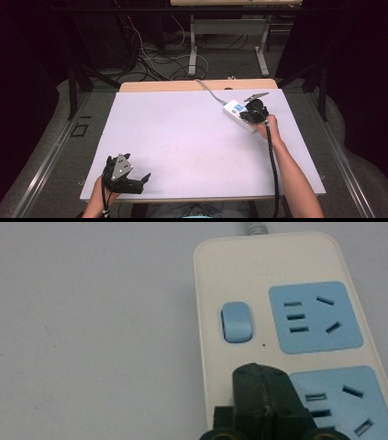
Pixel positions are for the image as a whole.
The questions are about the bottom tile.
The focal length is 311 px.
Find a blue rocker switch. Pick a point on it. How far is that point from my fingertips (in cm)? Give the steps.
Where the fingertips would meet: at (253, 392), depth ≈ 11.2 cm
Blue rocker switch: at (236, 322), depth ≈ 12.5 cm
Ahead = object depth − fingertip depth = 12.5 − 11.2 = 1.3 cm
Right of the fingertips ≈ -0.6 cm
Down from the fingertips ≈ -2.7 cm
Distance = √(ahead² + right² + down²) = √(1.3² + (-0.6)² + (-2.7)²) = 3.1 cm
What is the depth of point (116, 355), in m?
0.154
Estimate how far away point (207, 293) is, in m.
0.135
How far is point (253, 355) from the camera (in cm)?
12.2
